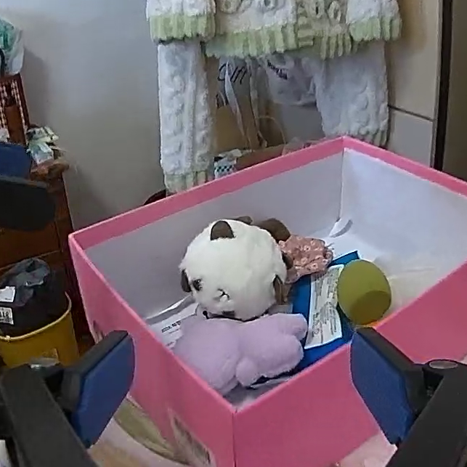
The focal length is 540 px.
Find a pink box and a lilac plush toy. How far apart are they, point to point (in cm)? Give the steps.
Pink box: at (447, 243), depth ≈ 44.9 cm
Lilac plush toy: at (229, 355), depth ≈ 35.9 cm
Difference in the image plane ≈ 20.0 cm
Depth difference = 44.9 − 35.9 = 9.0 cm
Straight-line distance = √(difference in the image plane² + depth difference²) = √(20.0² + 9.0²) = 21.9 cm
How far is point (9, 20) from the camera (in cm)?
133.0
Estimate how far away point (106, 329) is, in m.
0.358
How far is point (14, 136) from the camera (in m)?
1.232
